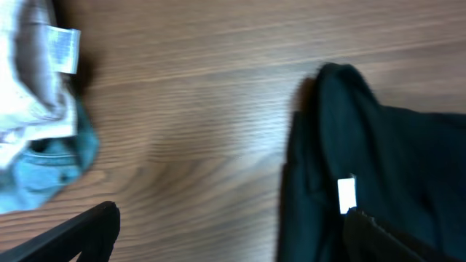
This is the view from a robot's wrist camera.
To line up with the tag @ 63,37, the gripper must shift left.
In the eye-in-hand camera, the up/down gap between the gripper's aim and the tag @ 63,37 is 5.7 cm up.
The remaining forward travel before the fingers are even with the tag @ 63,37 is 13.8 cm.
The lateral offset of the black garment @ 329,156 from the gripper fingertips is 8.4 cm to the right.
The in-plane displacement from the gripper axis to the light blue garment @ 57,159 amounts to 15.0 cm to the left and 3.7 cm down.
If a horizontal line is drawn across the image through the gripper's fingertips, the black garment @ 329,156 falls above it.
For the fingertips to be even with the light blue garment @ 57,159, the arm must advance 9.8 cm.
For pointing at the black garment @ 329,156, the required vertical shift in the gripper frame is down.
